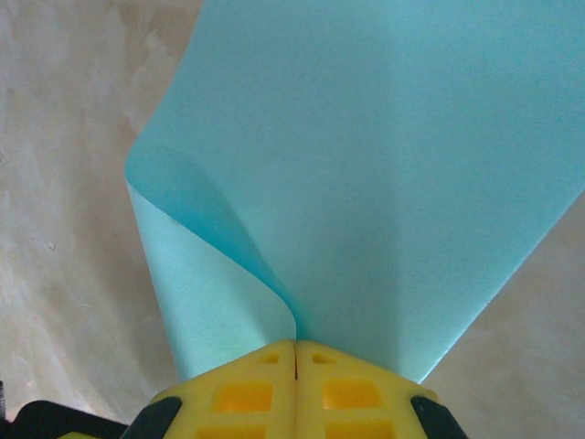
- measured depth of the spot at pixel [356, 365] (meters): 0.076
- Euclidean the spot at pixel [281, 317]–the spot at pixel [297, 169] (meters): 0.038
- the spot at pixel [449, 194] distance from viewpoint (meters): 0.071
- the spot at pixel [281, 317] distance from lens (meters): 0.093
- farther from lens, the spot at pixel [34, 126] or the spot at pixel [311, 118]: spot at pixel [34, 126]
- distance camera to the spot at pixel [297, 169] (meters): 0.087
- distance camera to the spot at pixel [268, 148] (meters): 0.090
